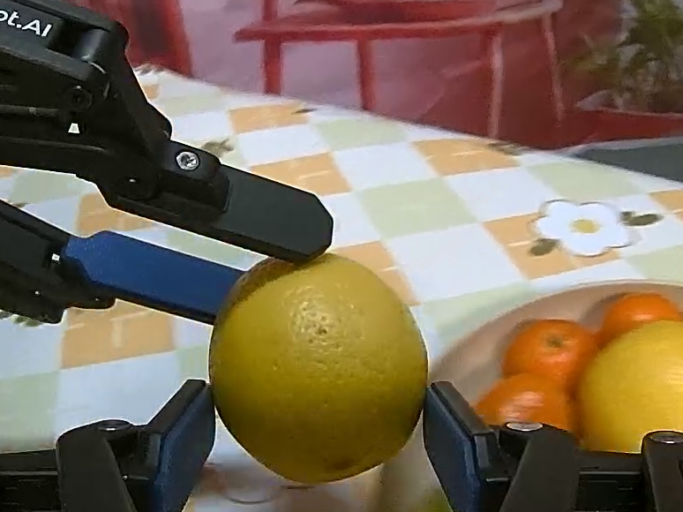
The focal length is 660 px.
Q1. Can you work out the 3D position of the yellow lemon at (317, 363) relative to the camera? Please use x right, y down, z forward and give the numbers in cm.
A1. (0.0, 2.3, 12.5)

